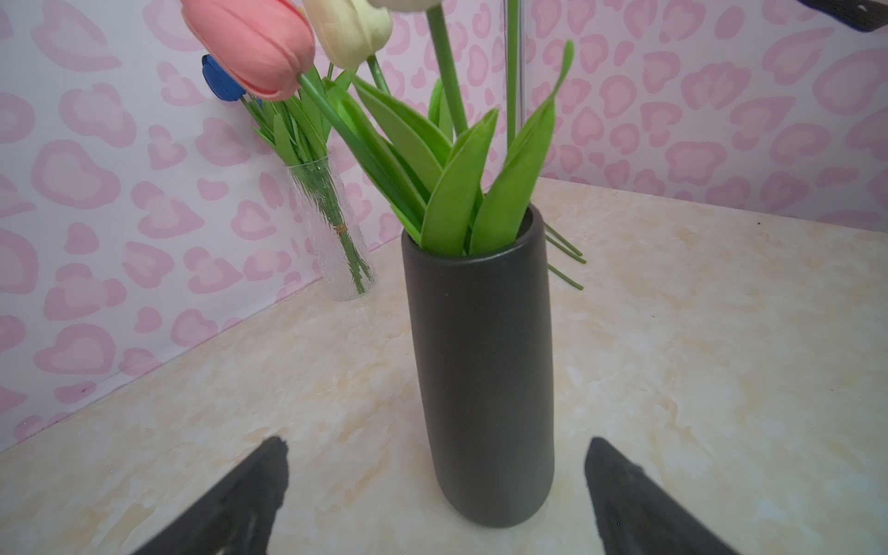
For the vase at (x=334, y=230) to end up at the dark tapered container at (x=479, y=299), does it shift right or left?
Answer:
right
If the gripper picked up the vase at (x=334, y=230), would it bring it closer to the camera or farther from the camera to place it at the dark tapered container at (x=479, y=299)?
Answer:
closer
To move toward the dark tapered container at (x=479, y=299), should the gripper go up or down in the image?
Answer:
up
